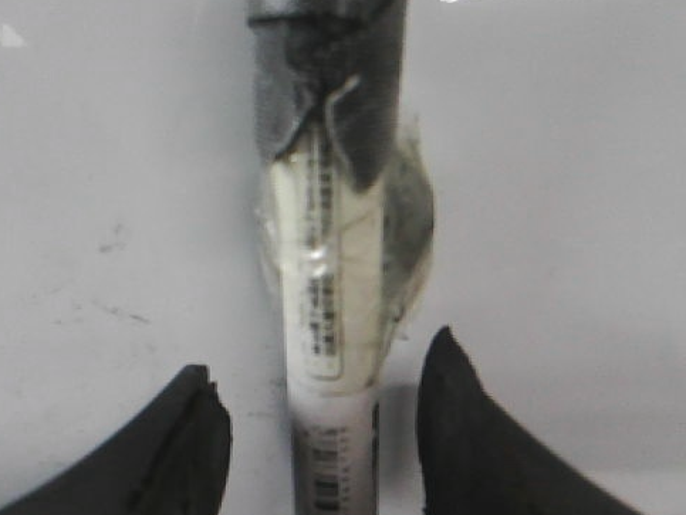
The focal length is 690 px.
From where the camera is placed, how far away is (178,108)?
0.118 meters

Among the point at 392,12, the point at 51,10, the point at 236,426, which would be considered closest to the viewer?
the point at 392,12

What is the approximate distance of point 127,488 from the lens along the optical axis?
0.262 ft

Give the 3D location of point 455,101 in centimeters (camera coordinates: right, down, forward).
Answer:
(1.9, -2.6, 11.9)

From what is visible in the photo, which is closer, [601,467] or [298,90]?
[298,90]

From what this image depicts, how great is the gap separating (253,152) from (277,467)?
0.211 ft

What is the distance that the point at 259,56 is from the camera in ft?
0.303

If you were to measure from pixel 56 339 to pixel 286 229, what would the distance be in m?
0.059

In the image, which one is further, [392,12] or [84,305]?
[84,305]

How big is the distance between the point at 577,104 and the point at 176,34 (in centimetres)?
6.8

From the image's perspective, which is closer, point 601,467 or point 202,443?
point 202,443

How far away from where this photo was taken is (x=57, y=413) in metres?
0.137

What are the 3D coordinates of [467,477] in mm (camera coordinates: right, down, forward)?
(18, 31, 101)

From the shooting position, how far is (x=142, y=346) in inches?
5.21

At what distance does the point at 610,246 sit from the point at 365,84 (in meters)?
0.061

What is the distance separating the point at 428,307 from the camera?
131mm

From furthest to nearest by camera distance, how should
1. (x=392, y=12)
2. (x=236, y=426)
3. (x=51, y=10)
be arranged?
(x=236, y=426) → (x=51, y=10) → (x=392, y=12)

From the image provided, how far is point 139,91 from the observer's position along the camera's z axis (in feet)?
0.385

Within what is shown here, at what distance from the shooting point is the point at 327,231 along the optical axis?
98 millimetres

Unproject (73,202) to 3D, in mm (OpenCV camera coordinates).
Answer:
(-48, -10, 123)

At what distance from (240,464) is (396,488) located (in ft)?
0.105

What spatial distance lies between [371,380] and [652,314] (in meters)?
0.057

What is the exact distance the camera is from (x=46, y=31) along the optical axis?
11.4 centimetres
